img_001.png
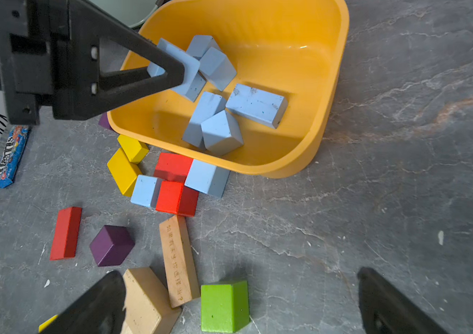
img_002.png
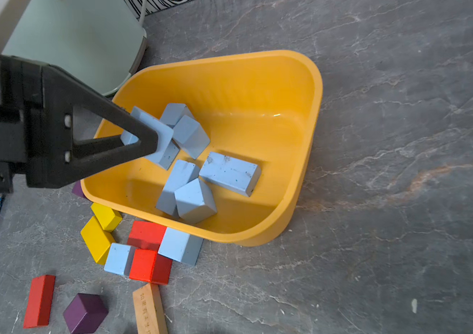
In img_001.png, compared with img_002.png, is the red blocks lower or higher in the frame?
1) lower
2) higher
2

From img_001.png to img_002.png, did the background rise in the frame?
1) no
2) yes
1

